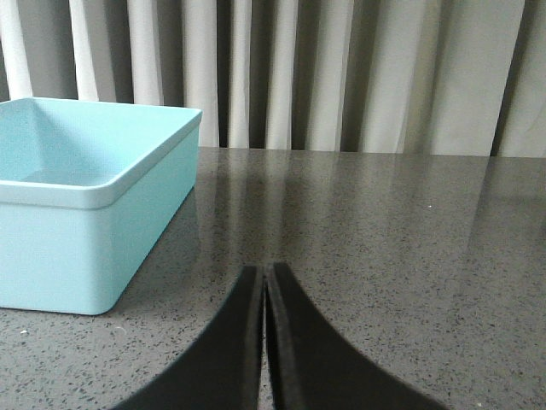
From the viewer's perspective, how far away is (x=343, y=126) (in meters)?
0.802

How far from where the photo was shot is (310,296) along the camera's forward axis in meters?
0.348

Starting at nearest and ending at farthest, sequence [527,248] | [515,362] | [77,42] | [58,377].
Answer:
[58,377], [515,362], [527,248], [77,42]

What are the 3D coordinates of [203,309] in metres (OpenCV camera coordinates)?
(-0.054, 0.095, 0.323)

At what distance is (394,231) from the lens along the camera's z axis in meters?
0.466

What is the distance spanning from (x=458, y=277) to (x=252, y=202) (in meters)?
0.254

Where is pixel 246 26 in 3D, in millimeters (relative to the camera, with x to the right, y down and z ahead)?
(-45, -271, 712)

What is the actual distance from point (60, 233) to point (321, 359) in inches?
9.92

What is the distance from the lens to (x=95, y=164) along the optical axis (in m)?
0.586

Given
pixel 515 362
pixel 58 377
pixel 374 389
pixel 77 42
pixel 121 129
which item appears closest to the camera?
pixel 374 389

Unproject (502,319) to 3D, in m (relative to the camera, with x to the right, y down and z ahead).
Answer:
(0.180, 0.105, 0.332)

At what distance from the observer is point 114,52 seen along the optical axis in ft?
2.402

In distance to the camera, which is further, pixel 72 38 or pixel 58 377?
pixel 72 38

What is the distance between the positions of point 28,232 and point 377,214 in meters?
0.367

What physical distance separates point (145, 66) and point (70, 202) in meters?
0.518

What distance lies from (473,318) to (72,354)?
0.293 meters

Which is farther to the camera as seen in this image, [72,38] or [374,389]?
[72,38]

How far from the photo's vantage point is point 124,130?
566 millimetres

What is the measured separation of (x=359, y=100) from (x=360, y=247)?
419mm

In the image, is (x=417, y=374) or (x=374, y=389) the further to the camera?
(x=417, y=374)

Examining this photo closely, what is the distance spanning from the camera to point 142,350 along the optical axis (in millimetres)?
280

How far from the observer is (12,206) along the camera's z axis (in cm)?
26.6

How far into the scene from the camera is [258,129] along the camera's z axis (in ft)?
2.612
